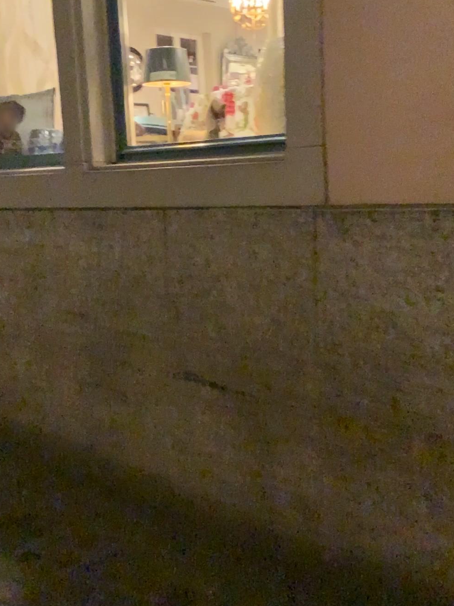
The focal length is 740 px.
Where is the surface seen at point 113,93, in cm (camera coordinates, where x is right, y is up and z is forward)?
(-43, 80, 279)

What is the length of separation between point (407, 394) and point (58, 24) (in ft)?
6.28

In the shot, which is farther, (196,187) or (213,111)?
(213,111)

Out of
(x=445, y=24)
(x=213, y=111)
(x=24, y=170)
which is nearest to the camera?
(x=445, y=24)

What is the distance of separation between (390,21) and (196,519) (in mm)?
1730

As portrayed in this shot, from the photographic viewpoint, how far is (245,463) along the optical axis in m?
2.44

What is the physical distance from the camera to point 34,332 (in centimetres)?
310

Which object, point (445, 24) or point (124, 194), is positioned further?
point (124, 194)

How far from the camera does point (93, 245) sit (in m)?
2.79

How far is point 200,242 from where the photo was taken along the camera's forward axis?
244 cm

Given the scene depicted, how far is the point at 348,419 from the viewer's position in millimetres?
2144

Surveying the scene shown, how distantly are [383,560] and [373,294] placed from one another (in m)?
0.77

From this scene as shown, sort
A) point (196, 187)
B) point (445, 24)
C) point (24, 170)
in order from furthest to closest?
point (24, 170) → point (196, 187) → point (445, 24)

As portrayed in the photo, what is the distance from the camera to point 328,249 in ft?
6.96

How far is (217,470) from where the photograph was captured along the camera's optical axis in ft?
8.29

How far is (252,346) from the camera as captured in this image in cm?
235

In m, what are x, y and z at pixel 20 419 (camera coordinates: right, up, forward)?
(-0.90, -0.50, 3.24)

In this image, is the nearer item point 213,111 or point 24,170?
point 213,111

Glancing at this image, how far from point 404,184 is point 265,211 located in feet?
1.53

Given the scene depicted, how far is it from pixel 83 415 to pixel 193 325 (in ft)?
2.45

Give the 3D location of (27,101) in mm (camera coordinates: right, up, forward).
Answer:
(-950, 962, 3482)

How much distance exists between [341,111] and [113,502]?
1.64 m

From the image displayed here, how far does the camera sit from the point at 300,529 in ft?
7.62
